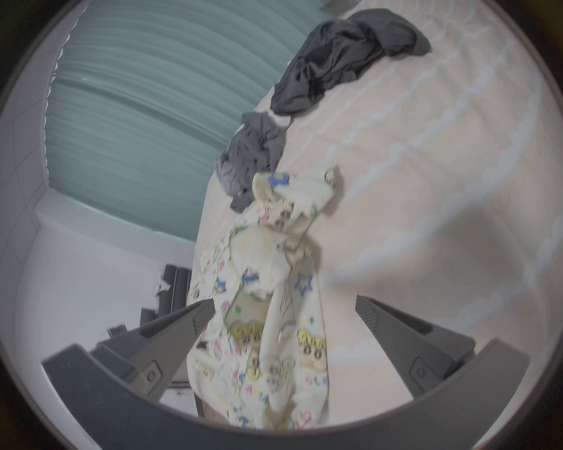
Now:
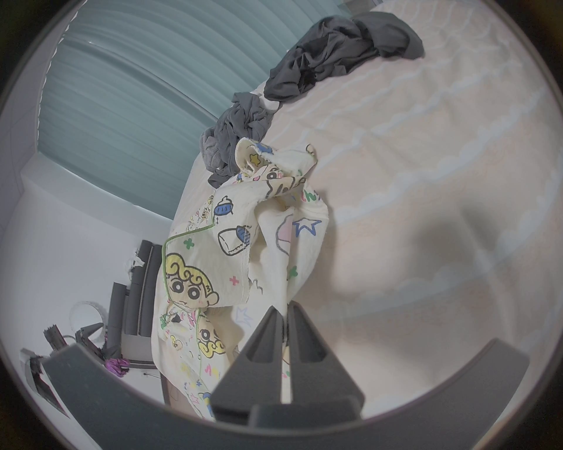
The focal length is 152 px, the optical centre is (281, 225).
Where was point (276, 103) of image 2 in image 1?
[287, 118]
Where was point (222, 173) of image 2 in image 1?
[243, 198]
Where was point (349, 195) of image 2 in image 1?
[400, 223]
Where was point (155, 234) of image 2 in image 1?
[178, 256]
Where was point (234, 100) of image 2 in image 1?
[243, 121]
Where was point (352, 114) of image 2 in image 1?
[381, 126]
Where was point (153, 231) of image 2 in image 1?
[176, 254]
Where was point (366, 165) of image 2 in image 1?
[412, 186]
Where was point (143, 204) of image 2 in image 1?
[163, 230]
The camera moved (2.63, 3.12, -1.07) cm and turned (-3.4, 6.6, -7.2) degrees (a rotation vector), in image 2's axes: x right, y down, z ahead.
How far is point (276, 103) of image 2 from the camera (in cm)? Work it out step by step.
Match in image 1: (287, 118)
Lens distortion: too large to triangulate
Depth ≈ 32.6 cm
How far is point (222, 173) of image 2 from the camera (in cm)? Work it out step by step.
Match in image 1: (243, 198)
Lens distortion: small
Corrected for the turn = (243, 198) rotated by (3.4, -6.6, 7.2) degrees = (228, 182)
Shift in y = 182 - 173 = 9 px, too small to triangulate
Depth ≈ 33.8 cm
